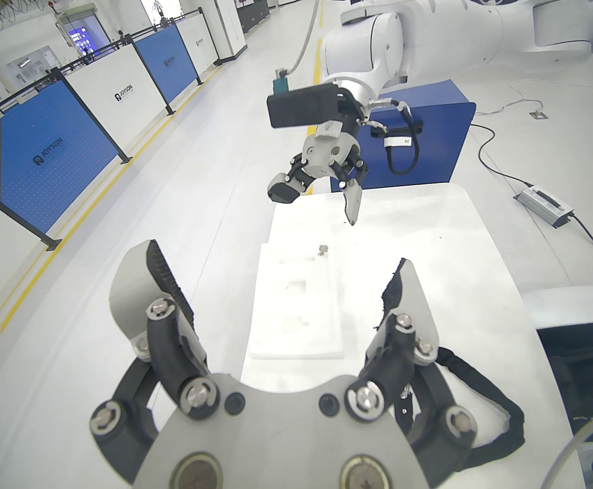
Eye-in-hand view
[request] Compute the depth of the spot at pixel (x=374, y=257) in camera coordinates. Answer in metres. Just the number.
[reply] 0.585
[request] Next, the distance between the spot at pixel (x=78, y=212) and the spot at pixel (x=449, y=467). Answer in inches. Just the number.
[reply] 133.1
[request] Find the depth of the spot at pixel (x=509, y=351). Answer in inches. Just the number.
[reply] 15.3
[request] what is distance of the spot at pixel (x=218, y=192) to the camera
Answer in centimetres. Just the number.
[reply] 196.3
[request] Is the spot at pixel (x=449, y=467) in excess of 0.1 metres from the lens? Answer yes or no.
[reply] No.
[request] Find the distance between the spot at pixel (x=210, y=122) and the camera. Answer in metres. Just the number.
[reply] 3.028
